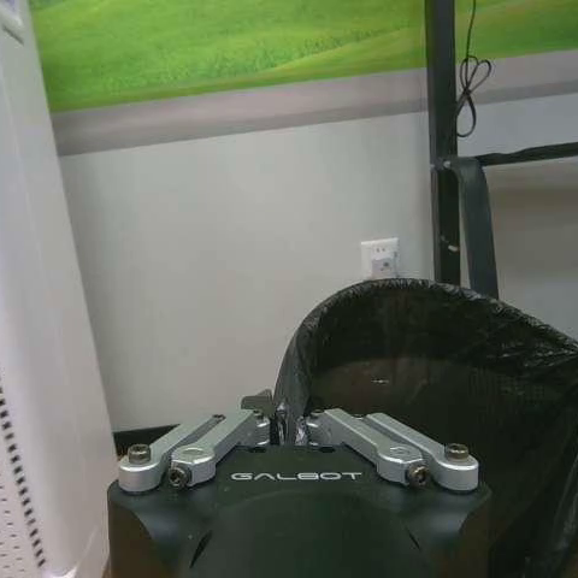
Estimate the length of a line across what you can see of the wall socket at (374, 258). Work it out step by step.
Physical span ≈ 7.8 cm
Endpoints: (361, 259), (397, 257)
Span in pixels = sqrt((397 - 361)^2 + (259 - 257)^2) = 36 px
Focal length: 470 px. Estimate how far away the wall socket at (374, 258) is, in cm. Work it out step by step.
Distance from the camera = focal length * physical span / span in pixels = 470 * 7.8 / 36 = 101.8 cm
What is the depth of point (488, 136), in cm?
100.5
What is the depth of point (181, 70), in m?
0.947
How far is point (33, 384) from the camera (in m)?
0.551
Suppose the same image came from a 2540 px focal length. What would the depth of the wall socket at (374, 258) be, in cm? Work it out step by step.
Distance from the camera = focal length * physical span / span in pixels = 2540 * 7.8 / 36 = 550.3 cm
